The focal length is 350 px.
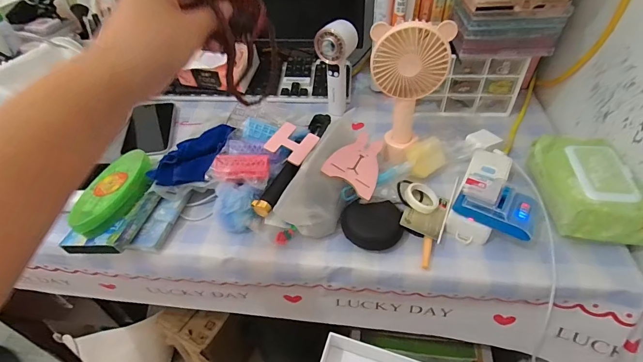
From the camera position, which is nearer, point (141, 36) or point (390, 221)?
point (141, 36)

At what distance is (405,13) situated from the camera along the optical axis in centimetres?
59.7

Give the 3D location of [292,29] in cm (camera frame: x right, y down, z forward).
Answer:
(-6.5, -33.8, 77.2)

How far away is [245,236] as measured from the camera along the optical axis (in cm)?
46.8

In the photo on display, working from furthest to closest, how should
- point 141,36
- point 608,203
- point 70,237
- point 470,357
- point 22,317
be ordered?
1. point 22,317
2. point 470,357
3. point 70,237
4. point 608,203
5. point 141,36

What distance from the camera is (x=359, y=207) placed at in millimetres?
456

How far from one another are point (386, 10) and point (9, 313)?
3.770ft

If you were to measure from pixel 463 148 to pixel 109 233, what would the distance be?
52.0 cm

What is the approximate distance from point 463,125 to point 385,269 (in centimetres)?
34.0

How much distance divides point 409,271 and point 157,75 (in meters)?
0.339

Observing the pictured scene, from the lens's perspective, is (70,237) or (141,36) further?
(70,237)

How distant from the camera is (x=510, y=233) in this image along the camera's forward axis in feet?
1.332

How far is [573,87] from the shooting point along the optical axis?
578mm

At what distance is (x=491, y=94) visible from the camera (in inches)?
24.04

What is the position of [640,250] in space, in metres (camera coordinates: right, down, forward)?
(0.393, 0.086, 0.426)

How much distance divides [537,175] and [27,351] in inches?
58.37

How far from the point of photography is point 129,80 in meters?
0.227

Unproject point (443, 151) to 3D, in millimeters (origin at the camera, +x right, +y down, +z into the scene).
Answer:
(194, -47, 552)

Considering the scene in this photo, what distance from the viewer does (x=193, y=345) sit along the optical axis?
2.630ft

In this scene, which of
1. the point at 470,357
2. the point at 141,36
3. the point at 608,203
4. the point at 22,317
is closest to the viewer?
the point at 141,36

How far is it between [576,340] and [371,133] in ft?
1.371

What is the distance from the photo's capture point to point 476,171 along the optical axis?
49.8 centimetres

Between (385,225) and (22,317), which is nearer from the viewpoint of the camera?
(385,225)
